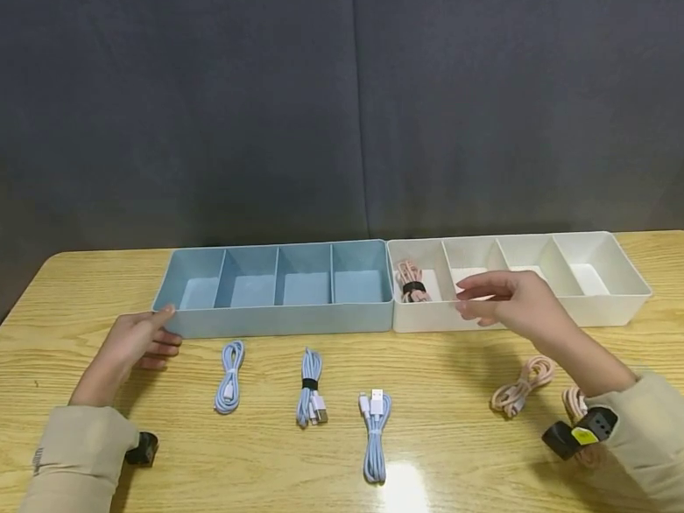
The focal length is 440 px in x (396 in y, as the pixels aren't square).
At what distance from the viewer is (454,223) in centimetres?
64.3

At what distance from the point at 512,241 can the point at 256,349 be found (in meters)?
0.376

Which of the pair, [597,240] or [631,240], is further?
[631,240]

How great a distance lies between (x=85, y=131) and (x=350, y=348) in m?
0.437

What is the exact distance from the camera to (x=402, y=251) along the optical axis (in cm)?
60.8

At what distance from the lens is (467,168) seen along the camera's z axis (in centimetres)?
57.7

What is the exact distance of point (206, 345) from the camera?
55.0 centimetres

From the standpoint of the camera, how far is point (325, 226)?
0.655 metres

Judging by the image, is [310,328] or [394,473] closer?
[394,473]

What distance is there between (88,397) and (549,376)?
1.549 feet

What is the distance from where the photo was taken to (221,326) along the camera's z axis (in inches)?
21.39

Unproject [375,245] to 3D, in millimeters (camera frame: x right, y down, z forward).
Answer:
(46, -17, 611)

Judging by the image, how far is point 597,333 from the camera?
0.544 metres

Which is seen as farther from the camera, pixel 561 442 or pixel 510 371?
pixel 510 371

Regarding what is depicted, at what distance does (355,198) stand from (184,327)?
0.294 meters

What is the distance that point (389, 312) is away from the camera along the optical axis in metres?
0.539

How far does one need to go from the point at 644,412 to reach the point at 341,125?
0.424m

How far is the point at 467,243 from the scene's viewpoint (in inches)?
23.67

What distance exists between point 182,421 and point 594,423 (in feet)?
1.296

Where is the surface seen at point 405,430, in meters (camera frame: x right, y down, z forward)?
(0.066, 0.200, 0.464)

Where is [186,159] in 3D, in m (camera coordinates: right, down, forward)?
(-0.202, -0.140, 0.563)

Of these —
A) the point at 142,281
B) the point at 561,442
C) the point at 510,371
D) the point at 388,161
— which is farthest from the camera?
the point at 142,281

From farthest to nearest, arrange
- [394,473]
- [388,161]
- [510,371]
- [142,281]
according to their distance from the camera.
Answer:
[142,281] > [388,161] > [510,371] > [394,473]
